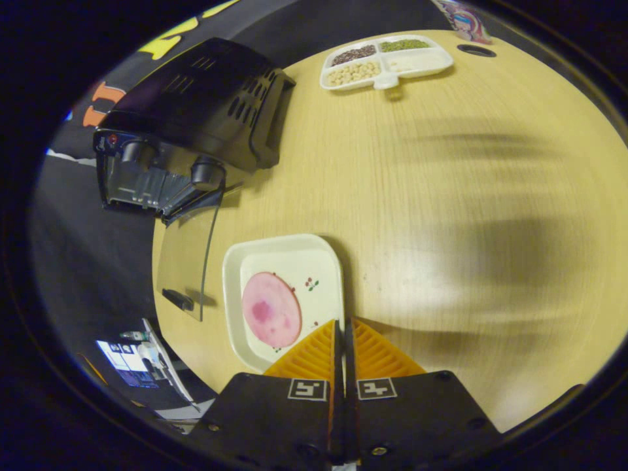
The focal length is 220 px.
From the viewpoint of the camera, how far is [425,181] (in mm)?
127

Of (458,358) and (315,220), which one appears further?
(315,220)

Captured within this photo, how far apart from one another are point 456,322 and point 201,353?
444 mm

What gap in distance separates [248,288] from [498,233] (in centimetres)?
23.1

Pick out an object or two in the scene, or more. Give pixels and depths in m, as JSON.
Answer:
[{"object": "cream square plate", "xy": [313, 265], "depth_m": 0.172}, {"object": "oven", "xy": [188, 124], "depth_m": 0.132}]

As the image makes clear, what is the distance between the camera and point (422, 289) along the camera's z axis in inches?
4.67

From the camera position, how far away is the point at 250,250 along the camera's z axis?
211 millimetres

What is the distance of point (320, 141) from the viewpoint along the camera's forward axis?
7.60 inches

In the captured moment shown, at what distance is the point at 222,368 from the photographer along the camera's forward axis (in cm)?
26.5

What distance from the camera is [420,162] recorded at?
0.131 m

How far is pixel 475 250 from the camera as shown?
0.101 metres

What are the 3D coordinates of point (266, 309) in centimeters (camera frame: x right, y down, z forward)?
(-4.9, 8.2, 19.2)

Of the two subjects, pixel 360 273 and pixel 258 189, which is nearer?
pixel 360 273

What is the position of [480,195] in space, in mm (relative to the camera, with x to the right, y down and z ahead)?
(107, -31, 102)

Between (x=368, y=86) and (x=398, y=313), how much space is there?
24.9cm

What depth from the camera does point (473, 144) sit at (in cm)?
10.5

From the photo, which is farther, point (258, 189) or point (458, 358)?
point (258, 189)

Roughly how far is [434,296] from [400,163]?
11.1cm
